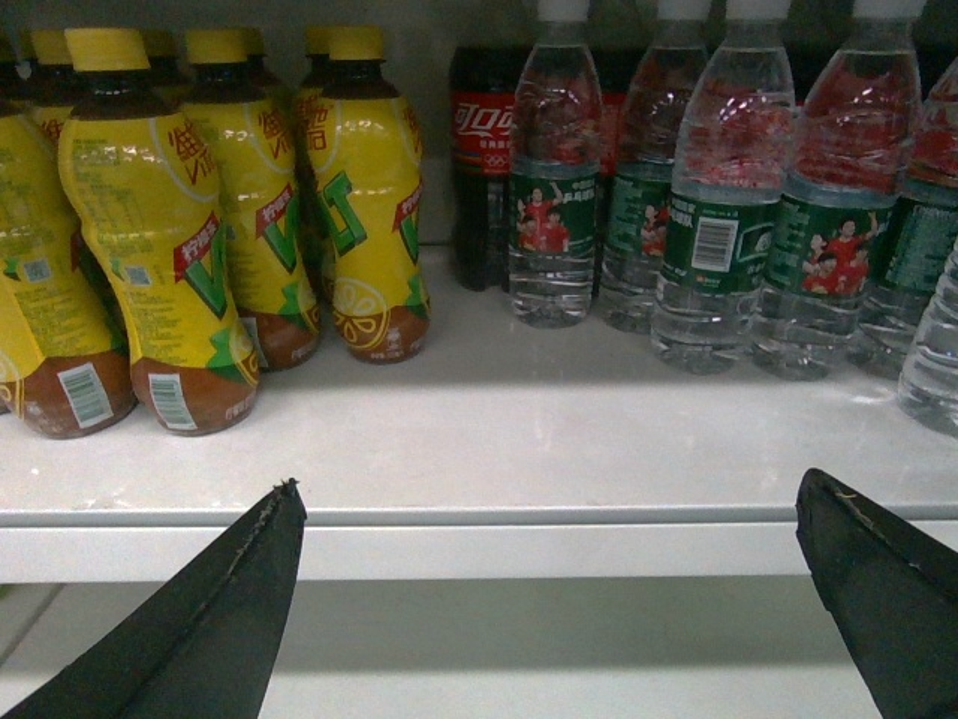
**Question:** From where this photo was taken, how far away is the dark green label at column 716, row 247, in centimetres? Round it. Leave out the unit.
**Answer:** 36

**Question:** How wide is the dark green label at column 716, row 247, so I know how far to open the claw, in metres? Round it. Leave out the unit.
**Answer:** 0.06

